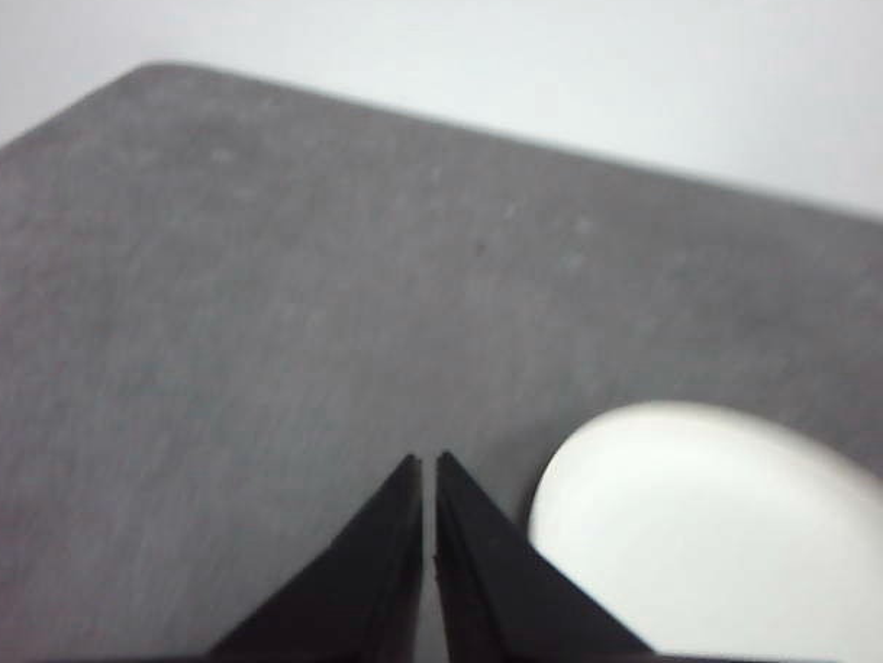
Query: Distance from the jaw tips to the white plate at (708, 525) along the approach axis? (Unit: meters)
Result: 0.150 m
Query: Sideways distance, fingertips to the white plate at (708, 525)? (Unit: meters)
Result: 0.129 m to the right
